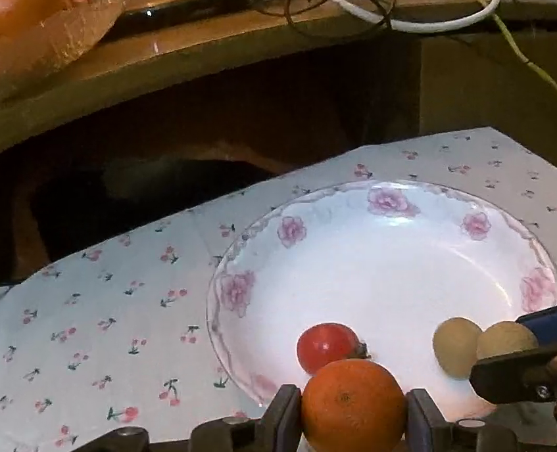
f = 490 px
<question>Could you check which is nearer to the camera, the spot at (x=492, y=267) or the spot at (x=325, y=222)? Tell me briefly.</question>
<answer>The spot at (x=492, y=267) sits closer.</answer>
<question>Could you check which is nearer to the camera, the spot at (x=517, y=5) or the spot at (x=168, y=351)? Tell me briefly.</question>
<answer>The spot at (x=168, y=351) sits closer.</answer>
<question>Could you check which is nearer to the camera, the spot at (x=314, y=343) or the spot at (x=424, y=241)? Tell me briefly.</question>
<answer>The spot at (x=314, y=343) sits closer.</answer>
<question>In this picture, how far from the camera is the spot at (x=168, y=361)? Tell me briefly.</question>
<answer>Looks like 26.0 centimeters.</answer>
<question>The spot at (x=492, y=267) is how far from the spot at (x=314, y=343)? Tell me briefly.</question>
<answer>11.5 centimeters</answer>
